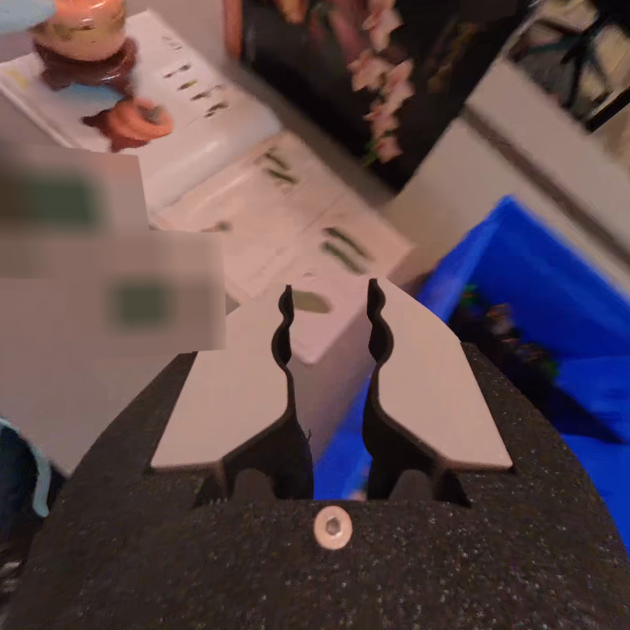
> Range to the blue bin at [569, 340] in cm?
That's 31.1 cm.
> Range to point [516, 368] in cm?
That's 28.9 cm.
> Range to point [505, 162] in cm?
That's 41.9 cm.
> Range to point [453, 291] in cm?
That's 20.4 cm.
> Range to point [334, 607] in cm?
That's 4.2 cm.
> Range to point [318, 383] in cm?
That's 28.2 cm.
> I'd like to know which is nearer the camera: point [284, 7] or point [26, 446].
That would be point [284, 7].
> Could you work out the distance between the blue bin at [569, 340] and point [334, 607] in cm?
Straight line: 37.7 cm.
